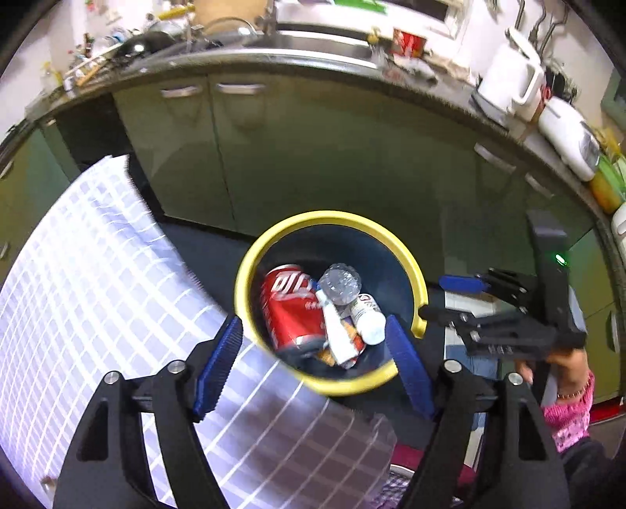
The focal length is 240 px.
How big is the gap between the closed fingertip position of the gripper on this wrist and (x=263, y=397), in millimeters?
99

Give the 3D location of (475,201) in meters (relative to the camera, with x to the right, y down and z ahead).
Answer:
(0.466, -0.161, 0.547)

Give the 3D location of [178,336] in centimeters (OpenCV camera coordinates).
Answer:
(-12.1, 7.2, 18.9)

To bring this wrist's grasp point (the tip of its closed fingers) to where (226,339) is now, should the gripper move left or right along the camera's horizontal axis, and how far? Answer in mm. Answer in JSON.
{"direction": "left", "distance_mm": 34}

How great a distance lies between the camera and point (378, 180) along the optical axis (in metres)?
0.605

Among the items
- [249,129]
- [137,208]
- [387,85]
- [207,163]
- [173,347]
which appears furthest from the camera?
[207,163]

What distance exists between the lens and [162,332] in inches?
7.41

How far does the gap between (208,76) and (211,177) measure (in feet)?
1.228

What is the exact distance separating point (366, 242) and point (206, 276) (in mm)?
827

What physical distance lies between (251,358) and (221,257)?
90.7 centimetres

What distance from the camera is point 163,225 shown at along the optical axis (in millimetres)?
1078

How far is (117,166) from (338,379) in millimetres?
461

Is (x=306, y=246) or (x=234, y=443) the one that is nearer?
(x=234, y=443)

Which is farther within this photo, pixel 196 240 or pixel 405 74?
pixel 196 240

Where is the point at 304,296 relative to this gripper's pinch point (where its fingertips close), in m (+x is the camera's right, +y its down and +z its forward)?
(-0.006, 0.014, 0.173)

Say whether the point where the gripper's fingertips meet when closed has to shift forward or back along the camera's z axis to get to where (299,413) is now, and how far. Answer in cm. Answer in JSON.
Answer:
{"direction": "forward", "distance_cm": 3.8}

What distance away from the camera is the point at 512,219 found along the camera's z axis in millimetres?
540

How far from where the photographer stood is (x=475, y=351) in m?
0.142

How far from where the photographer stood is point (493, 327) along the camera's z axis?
0.141m

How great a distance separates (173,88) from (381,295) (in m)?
0.708

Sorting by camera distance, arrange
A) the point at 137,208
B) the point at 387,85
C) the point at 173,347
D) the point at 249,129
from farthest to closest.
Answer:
the point at 249,129 → the point at 387,85 → the point at 137,208 → the point at 173,347

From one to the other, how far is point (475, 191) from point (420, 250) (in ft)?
1.104

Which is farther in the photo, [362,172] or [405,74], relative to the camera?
[362,172]

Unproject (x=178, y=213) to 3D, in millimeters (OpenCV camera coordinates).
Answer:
(-621, -210, 1001)

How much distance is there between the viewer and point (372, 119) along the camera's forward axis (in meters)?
0.457

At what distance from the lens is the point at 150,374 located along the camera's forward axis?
16.7 centimetres

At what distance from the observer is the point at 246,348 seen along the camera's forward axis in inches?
7.72
